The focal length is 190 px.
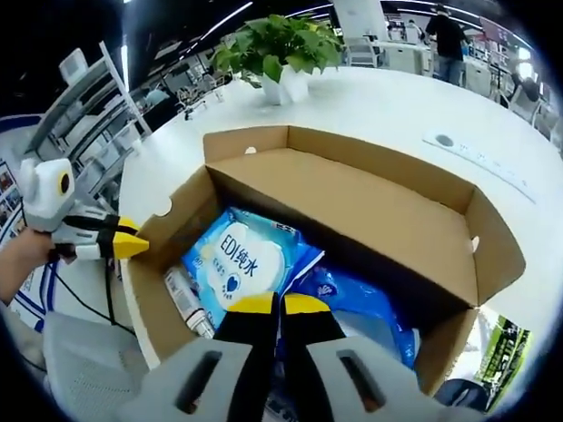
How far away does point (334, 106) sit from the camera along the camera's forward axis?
0.427 meters

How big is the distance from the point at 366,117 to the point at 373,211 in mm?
321

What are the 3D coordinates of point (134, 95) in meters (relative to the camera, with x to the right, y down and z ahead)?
(-4.771, -3.750, 3.974)

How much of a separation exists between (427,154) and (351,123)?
0.562 ft

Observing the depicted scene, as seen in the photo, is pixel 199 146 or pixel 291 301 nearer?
pixel 291 301

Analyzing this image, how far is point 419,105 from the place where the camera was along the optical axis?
341 mm

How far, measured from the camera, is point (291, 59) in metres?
0.360

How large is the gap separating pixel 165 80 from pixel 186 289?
703.3 cm

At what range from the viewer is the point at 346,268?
0.422ft

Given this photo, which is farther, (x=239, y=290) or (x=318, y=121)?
(x=318, y=121)

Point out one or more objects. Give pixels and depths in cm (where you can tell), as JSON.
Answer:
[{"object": "open brown shoe box", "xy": [369, 202], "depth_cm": 15.2}, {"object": "small round port", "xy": [444, 141]}, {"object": "small bottle", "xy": [185, 307], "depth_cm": 17.0}, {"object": "potted green plant", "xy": [278, 48], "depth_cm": 35.6}]

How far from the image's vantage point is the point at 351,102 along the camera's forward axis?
0.423 m

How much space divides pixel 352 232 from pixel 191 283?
0.191 meters

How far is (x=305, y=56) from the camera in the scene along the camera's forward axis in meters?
0.374

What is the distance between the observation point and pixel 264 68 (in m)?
0.356

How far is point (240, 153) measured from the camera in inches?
10.11

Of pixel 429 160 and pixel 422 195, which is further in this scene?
pixel 429 160

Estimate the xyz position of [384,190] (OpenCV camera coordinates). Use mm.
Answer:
(110, -22, 183)
